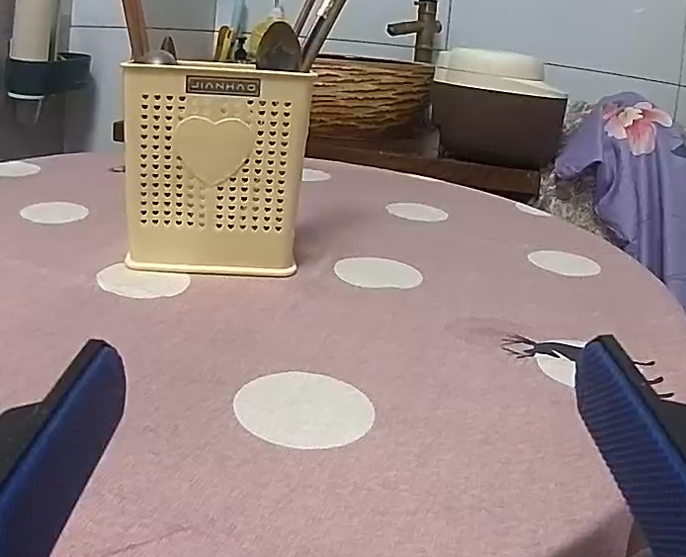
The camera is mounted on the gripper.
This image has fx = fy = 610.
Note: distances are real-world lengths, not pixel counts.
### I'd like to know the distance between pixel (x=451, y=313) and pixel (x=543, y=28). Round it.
I get 44 in.

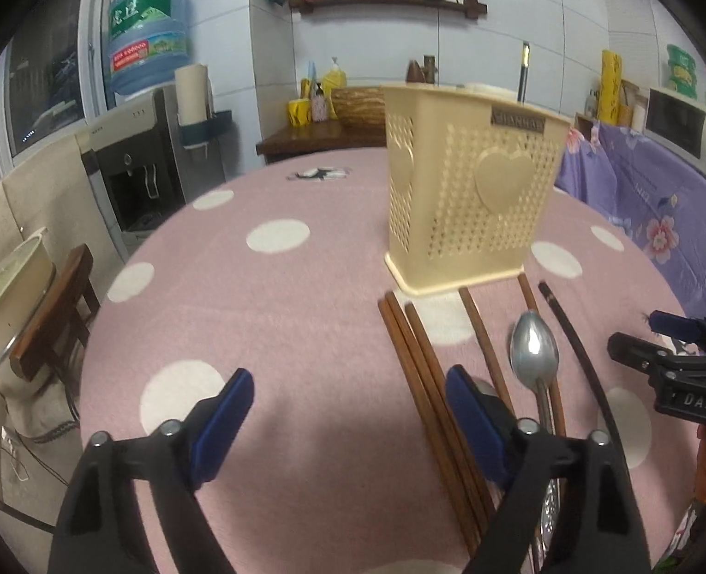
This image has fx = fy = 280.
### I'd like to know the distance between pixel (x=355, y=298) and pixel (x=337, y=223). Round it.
I get 5 in.

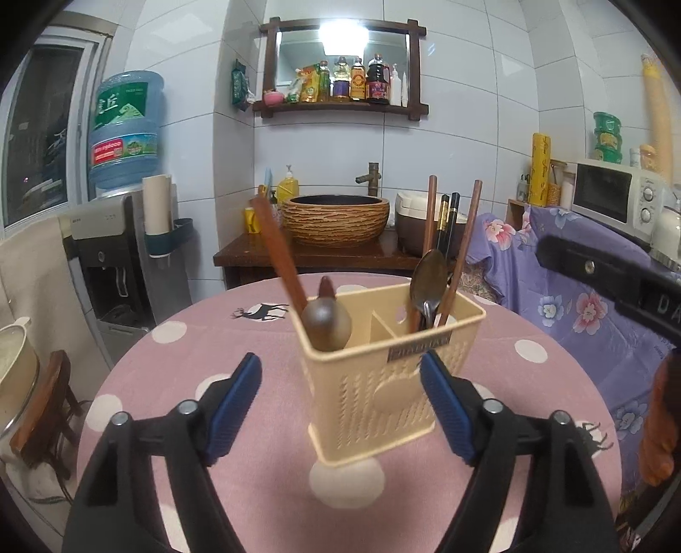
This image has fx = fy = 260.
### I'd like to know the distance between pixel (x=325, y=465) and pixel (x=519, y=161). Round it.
I get 59 in.

